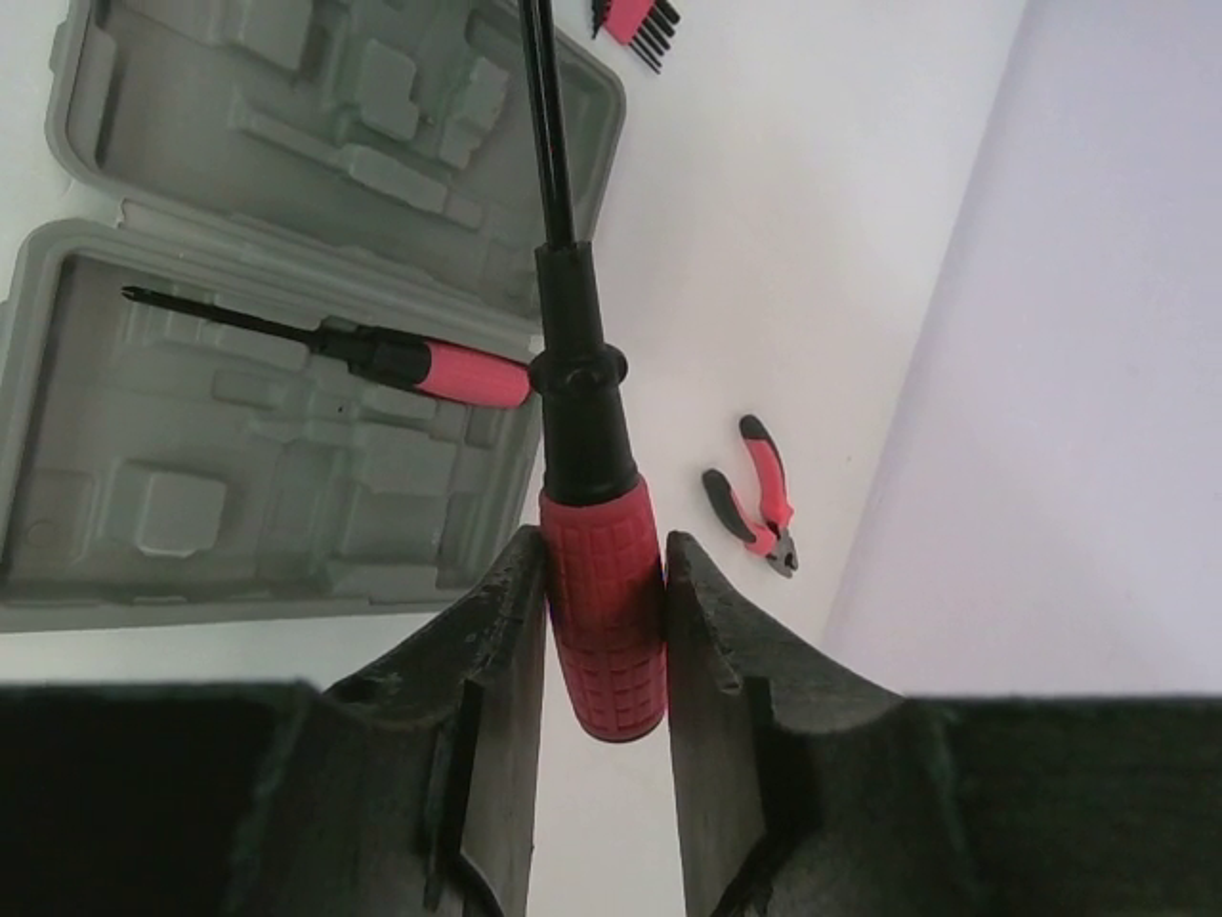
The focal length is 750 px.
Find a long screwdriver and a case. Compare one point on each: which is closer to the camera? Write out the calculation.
Long screwdriver: pixel (596, 511), depth ≈ 12.4 cm
Case: pixel (312, 161), depth ≈ 26.0 cm
Depths: 12.4 < 26.0
Closer: long screwdriver
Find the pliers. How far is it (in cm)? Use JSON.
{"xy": [770, 539], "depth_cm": 55.8}
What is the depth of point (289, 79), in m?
0.248
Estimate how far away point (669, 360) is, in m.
0.446
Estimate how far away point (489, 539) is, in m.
0.355
